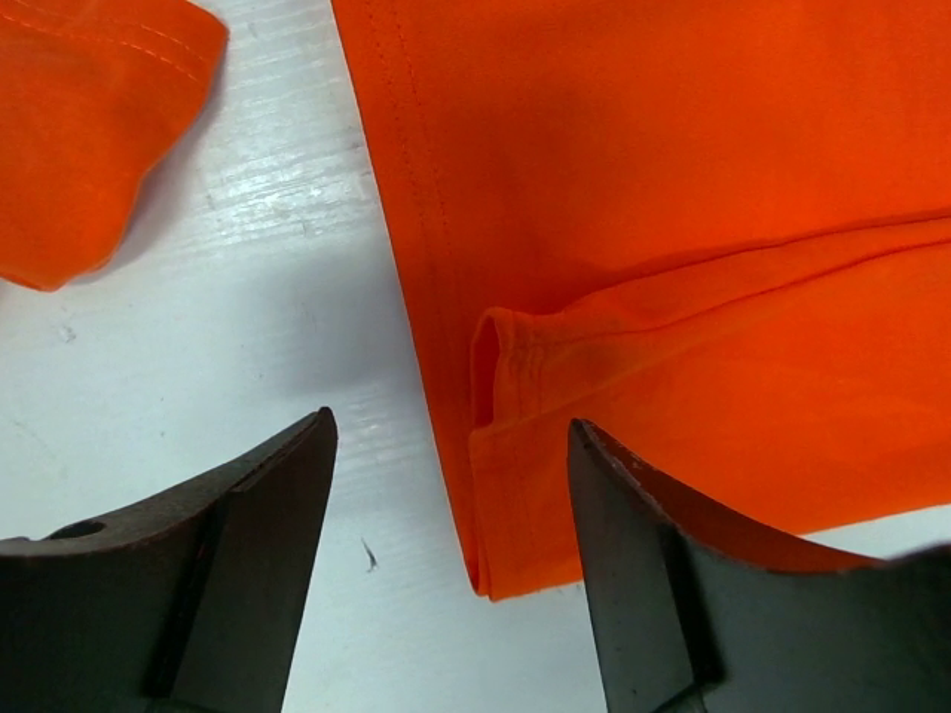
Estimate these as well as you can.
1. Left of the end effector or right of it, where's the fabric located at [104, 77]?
left
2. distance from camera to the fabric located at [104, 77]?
14.0 centimeters
